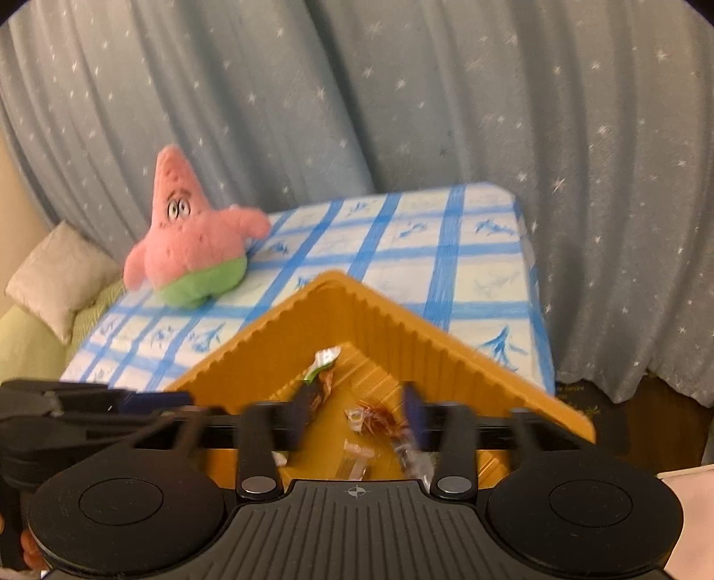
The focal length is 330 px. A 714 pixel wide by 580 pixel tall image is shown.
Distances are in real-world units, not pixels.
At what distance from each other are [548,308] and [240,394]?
78.9 cm

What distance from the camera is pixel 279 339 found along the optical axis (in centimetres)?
30.6

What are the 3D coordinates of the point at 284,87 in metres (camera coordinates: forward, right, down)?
(0.498, -0.127, -0.398)

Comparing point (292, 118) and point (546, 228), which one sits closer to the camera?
point (292, 118)

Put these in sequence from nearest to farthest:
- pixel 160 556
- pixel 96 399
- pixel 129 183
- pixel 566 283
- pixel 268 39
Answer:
pixel 160 556, pixel 96 399, pixel 268 39, pixel 566 283, pixel 129 183

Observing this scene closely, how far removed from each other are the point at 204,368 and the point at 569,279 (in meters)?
0.79

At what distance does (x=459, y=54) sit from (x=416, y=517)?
617 millimetres

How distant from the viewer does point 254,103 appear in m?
0.64

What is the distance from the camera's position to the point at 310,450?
0.842ft

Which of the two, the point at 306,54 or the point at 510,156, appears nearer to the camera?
the point at 306,54

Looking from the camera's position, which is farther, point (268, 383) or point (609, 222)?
point (609, 222)

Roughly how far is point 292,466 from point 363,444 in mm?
61

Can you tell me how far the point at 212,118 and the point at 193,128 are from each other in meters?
0.05

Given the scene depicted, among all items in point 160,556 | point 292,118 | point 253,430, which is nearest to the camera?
point 160,556

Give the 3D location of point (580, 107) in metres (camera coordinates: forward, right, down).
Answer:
(0.428, 0.414, -0.371)

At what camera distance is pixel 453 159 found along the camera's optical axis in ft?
1.90

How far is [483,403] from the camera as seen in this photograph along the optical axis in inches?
7.88

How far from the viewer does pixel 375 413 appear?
24.2cm

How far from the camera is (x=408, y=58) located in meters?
0.47

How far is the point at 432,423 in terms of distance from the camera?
9.5 centimetres

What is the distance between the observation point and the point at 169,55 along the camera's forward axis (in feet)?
1.67

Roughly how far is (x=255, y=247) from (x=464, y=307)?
0.41m

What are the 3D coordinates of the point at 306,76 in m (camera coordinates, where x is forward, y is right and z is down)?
(0.474, -0.084, -0.401)
